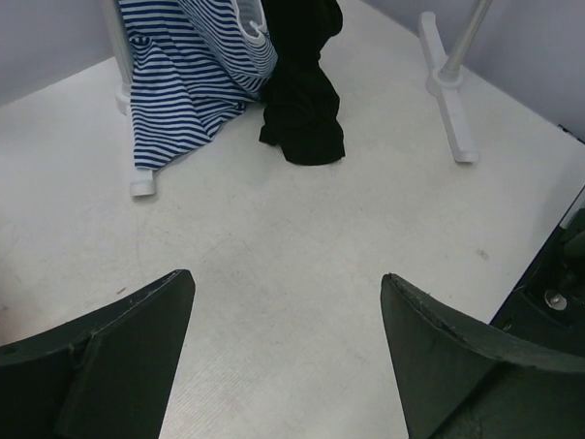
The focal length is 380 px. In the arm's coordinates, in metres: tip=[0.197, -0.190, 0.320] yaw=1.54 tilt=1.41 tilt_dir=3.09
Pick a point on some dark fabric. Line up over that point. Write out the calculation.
Dark fabric: pixel (301, 99)
Going straight down, the gripper lands at: (260, 393)
Gap right in the picture ≈ 0.032 m
Gap up in the picture ≈ 0.382 m
Picture right, in the arm's axes = (cos(yaw), sin(yaw)) = (cos(1.54), sin(1.54)) = (0.031, 1.000)
Picture up, in the arm's axes = (-sin(yaw), cos(yaw)) = (-1.000, 0.031)
Move = gap right × picture right + gap up × picture up = 0.032 × (0.031, 1.000) + 0.382 × (-1.000, 0.031) = (-0.381, 0.044) m
New position = tip + move = (0.197, -0.190) + (-0.381, 0.044) = (-0.184, -0.146) m
Length of the move = √((-0.381)² + 0.044²) = 0.384 m
Lined up before the move (within 0.02 m)? 0.384 ≥ 0.02, so no
